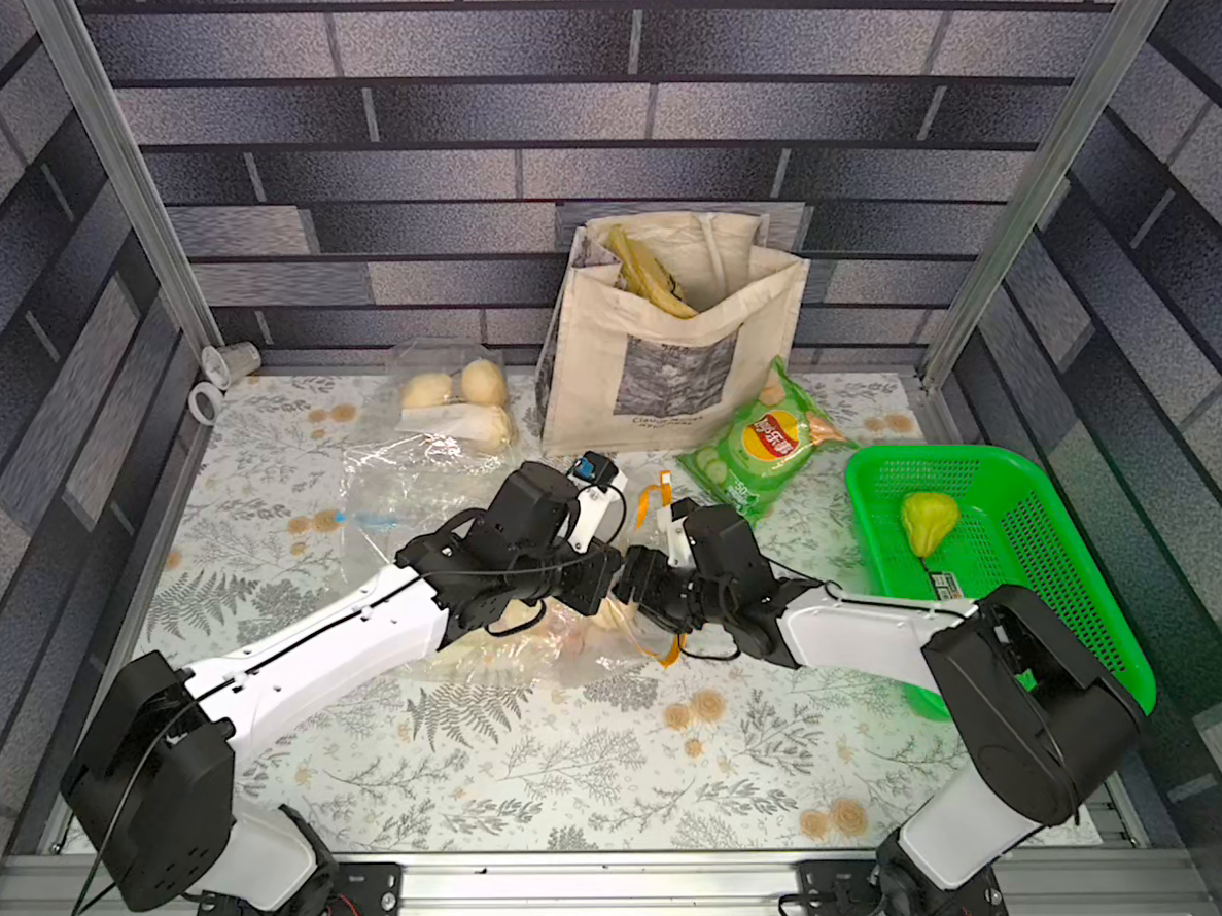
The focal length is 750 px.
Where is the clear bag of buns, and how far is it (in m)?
(456, 394), 1.139 m
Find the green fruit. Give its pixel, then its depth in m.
(927, 517), 0.988 m
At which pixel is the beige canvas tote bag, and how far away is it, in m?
(661, 328), 0.902 m
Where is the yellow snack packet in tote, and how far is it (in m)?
(641, 273), 0.974 m
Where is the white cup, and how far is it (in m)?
(222, 363), 1.169 m
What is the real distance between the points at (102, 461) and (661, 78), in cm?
84.6
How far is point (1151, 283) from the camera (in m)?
0.826
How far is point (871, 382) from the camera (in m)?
1.217
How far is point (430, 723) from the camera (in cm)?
87.4
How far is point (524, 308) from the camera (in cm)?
118.6
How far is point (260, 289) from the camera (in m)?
1.156
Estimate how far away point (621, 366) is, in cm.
99.6
